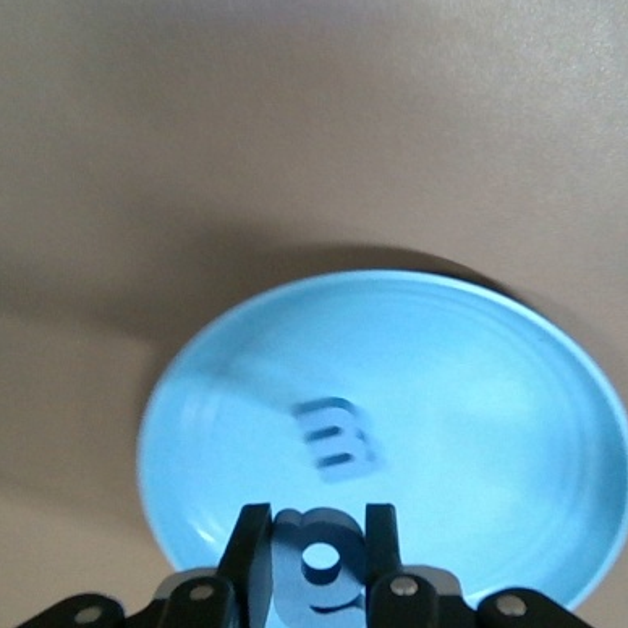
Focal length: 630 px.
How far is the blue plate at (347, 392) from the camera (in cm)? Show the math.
Real size ≈ 19.3 cm
Opposite edges: (148, 517), (617, 398)
Size in the image = sqrt((617 - 148)^2 + (517 - 398)^2) = 484 px
Distance from the camera = focal length * real size / size in the image = 630 * 19.3 / 484 = 25.1 cm
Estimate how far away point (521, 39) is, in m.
0.20
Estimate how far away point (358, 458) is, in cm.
25.9
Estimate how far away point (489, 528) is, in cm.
27.2
